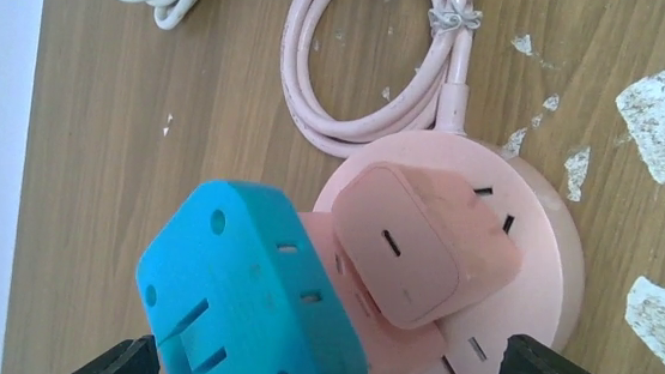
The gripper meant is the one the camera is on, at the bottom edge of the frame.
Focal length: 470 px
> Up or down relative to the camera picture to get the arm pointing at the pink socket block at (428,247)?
up
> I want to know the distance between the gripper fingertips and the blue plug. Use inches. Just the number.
0.5
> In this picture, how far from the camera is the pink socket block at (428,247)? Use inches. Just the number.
4.6
